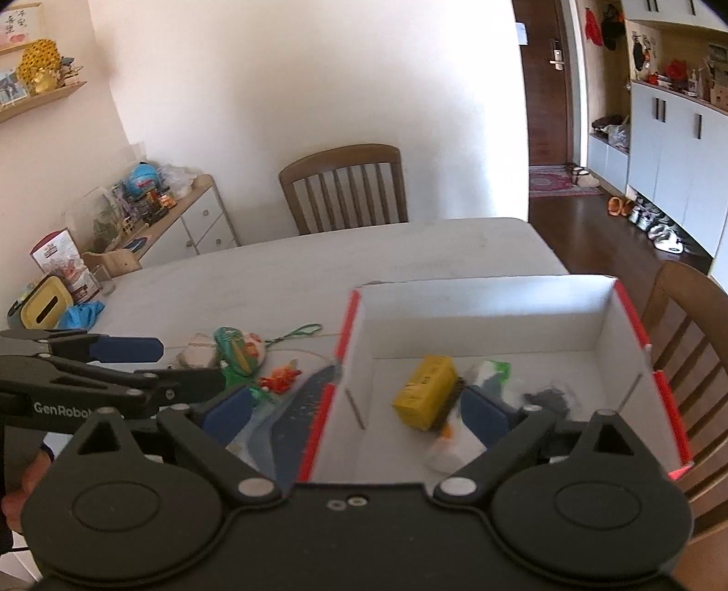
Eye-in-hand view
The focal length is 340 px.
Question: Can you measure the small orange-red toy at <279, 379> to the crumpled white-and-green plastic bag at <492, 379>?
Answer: 24.4 centimetres.

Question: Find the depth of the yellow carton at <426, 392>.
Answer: 30.1 centimetres.

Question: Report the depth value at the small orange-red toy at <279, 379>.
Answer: 39.6 centimetres.

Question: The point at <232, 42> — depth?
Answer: 92.6 centimetres.

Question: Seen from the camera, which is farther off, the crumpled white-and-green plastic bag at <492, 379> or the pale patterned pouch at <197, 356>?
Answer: The pale patterned pouch.

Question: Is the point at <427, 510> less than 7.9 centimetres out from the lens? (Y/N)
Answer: Y.

